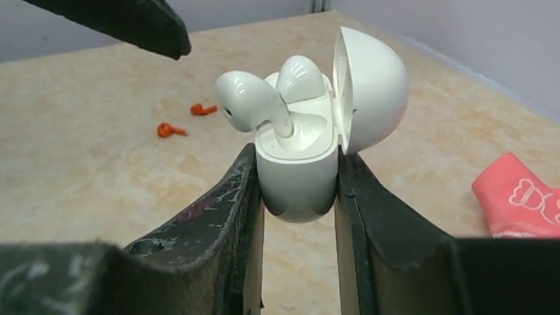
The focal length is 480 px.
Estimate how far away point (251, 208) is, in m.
0.106
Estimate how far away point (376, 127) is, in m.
0.111
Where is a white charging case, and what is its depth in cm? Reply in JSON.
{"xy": [361, 106], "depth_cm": 10.7}
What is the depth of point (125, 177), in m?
0.457
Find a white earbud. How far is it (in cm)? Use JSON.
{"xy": [251, 102], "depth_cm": 11.3}
